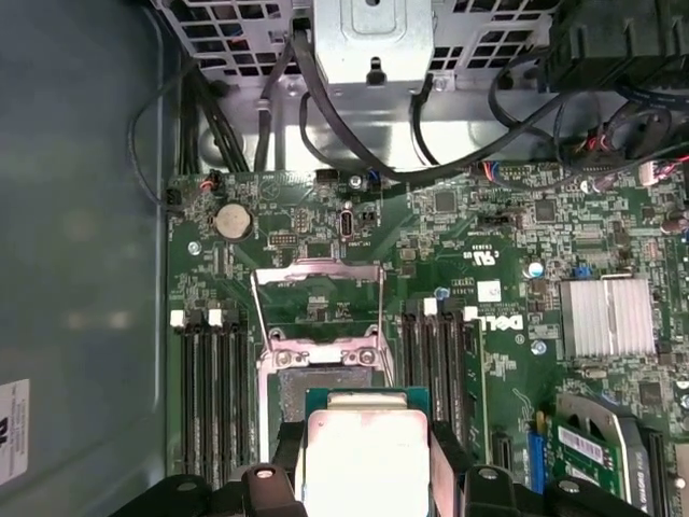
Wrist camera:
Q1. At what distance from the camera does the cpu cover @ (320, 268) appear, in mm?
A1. about 241 mm

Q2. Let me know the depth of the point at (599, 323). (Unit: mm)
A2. about 232 mm

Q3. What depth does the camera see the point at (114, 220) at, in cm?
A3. about 19.8 cm

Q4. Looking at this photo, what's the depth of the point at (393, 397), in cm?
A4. about 15.5 cm

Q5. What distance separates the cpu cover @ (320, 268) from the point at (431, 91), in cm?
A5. about 13.4 cm

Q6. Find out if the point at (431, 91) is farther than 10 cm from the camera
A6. yep

